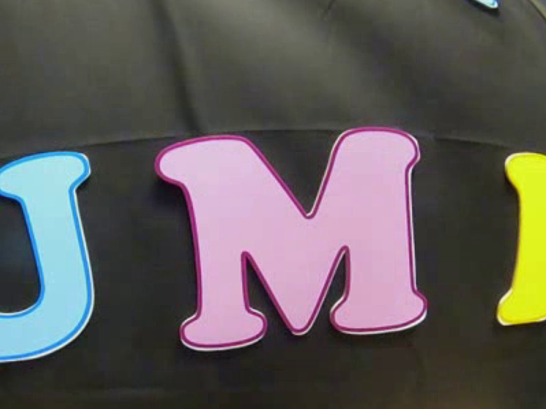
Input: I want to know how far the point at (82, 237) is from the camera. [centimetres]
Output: 52.4 centimetres
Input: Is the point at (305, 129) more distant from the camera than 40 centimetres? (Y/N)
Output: Y
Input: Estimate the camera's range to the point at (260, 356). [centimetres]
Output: 58.0 centimetres
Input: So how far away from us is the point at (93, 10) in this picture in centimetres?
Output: 54.7 centimetres
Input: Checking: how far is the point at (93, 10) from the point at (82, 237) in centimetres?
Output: 37.6 centimetres
